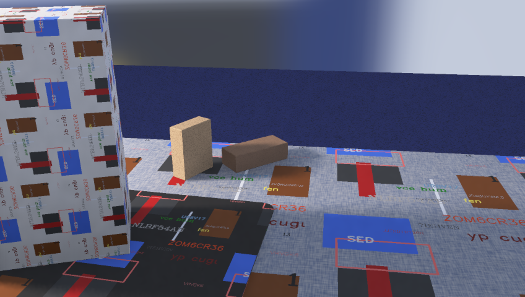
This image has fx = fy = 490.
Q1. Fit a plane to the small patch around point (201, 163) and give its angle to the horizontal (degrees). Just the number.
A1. 90

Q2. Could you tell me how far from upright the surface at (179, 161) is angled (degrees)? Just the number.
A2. 0

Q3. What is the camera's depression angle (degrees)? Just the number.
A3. 23

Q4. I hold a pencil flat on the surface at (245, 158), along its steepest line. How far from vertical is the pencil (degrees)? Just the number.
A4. 0

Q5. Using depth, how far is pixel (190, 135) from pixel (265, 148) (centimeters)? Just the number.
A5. 11.9

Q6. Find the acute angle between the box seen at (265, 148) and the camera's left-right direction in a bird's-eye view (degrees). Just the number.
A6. 34

